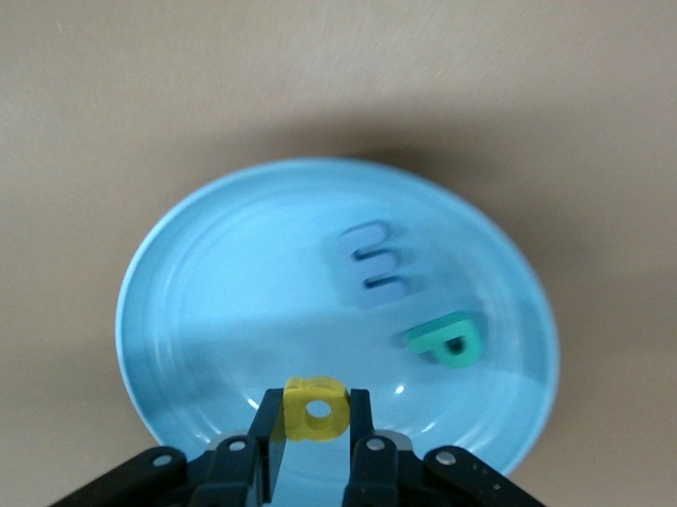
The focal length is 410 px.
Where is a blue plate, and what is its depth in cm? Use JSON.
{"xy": [240, 301], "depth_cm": 19.5}
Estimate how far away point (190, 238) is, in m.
0.178
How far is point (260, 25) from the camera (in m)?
0.159
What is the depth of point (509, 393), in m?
0.189
